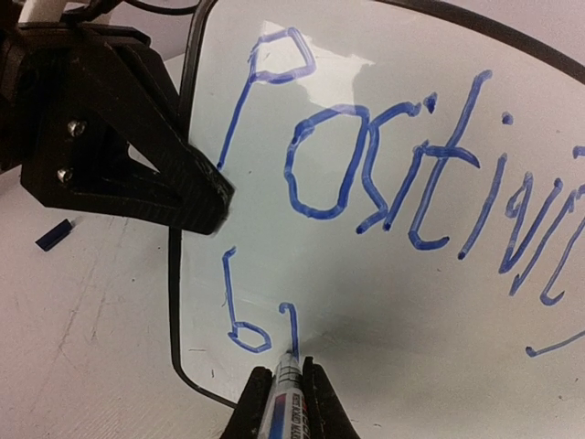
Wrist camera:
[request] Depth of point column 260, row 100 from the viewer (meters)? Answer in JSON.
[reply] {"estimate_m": 0.102}
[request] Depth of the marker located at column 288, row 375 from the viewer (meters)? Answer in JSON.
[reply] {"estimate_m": 0.087}
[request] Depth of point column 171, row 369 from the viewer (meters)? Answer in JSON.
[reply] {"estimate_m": 0.199}
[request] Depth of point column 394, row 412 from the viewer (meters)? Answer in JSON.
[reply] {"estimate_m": 0.142}
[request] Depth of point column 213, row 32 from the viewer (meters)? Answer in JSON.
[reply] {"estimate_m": 0.096}
